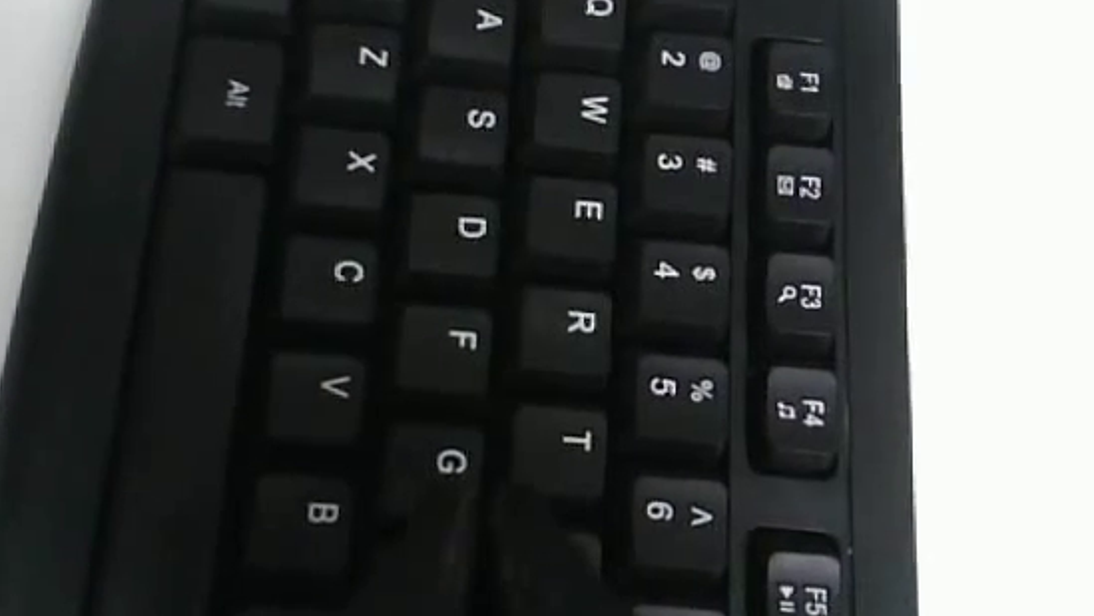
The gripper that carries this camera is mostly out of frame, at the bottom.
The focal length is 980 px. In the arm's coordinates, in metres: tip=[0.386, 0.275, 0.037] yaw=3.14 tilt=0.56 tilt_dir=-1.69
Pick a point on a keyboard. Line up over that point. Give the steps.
Keyboard: pixel (481, 192)
Going straight down, the gripper lands at: (464, 592)
Error right in the picture ≈ 0.002 m
Error up in the picture ≈ 0.064 m
Picture right, in the arm's axes = (cos(yaw), sin(yaw)) = (cos(3.14), sin(3.14)) = (-1.000, 0.002)
Picture up, in the arm's axes = (-sin(yaw), cos(yaw)) = (-0.002, -1.000)
Move = error right × picture right + error up × picture up = 0.002 × (-1.000, 0.002) + 0.064 × (-0.002, -1.000) = (-0.002, -0.064) m
Target = tip + move = (0.386, 0.275) + (-0.002, -0.064) = (0.384, 0.211) m
Length of the move = √((-0.002)² + (-0.064)²) = 0.064 m
Already lined up (within 0.02 m)? 0.064 ≥ 0.02, so no
